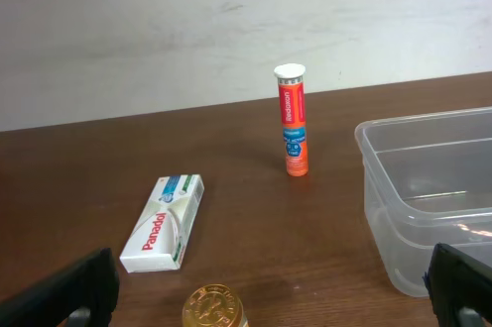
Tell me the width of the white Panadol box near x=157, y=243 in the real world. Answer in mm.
The white Panadol box near x=157, y=243 is approximately 54 mm in width.
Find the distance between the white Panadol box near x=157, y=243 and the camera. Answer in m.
The white Panadol box near x=157, y=243 appears at a camera distance of 0.301 m.
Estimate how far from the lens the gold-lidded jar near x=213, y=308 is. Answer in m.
The gold-lidded jar near x=213, y=308 is at a depth of 0.210 m.
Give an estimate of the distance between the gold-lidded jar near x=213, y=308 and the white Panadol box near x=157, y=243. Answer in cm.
The straight-line distance between the gold-lidded jar near x=213, y=308 and the white Panadol box near x=157, y=243 is 11.6 cm.
